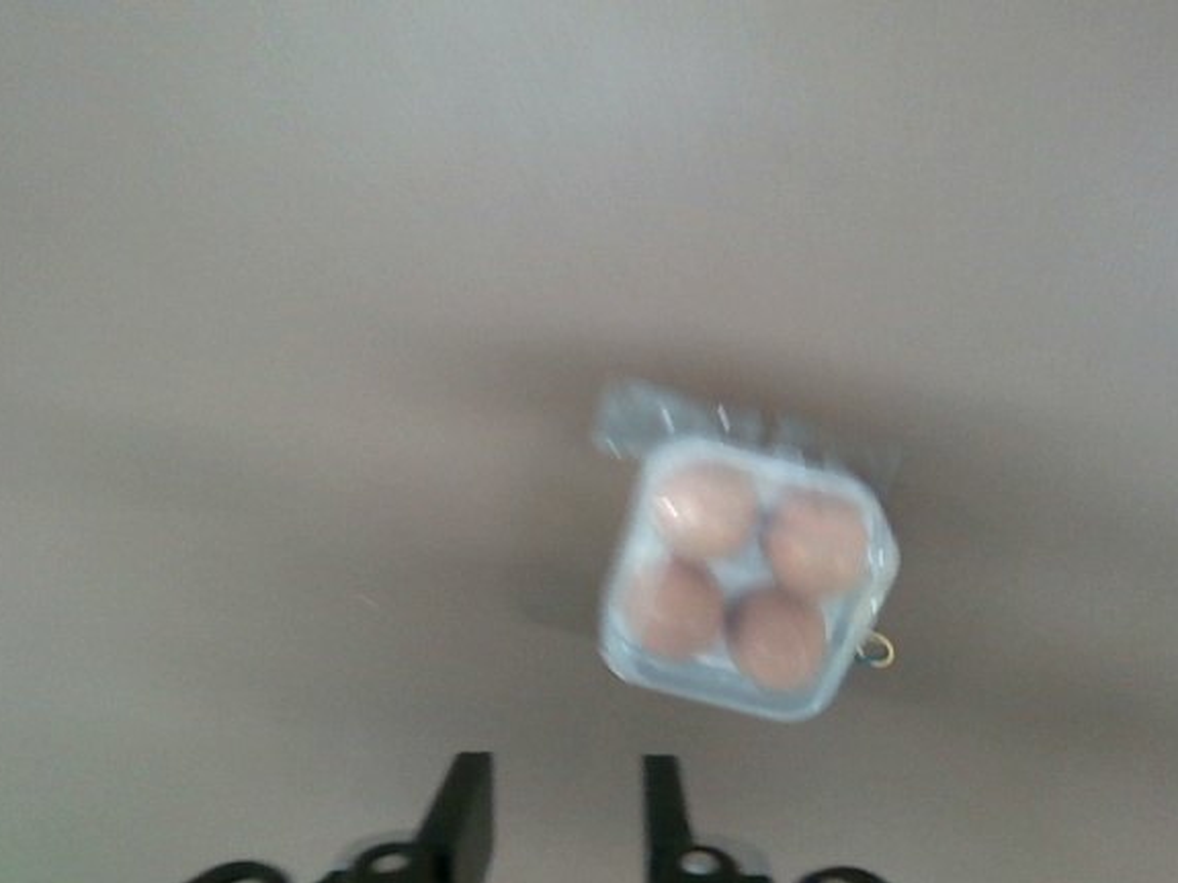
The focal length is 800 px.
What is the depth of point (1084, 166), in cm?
30.5
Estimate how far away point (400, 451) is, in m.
0.35
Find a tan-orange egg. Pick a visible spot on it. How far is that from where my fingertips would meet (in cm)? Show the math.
Where the fingertips would meet: at (565, 800), depth ≈ 16.4 cm
Tan-orange egg: at (675, 599), depth ≈ 33.1 cm
Forward = object depth - fingertip depth = 33.1 - 16.4 = 16.7 cm
Right of the fingertips ≈ 3.5 cm
Down from the fingertips ≈ -2.1 cm
Total distance = √(forward² + right² + down²) = √(16.7² + 3.5² + (-2.1)²) = 17.2 cm
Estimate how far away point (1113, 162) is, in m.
0.30
